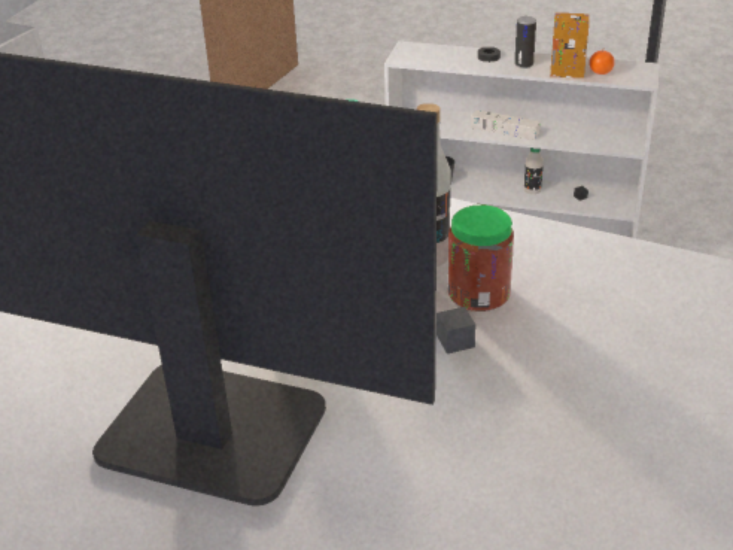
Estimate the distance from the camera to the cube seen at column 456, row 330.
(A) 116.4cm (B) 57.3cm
A
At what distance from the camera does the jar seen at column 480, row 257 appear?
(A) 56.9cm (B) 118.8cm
B
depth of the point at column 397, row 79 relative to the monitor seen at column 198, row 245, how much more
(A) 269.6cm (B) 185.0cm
B
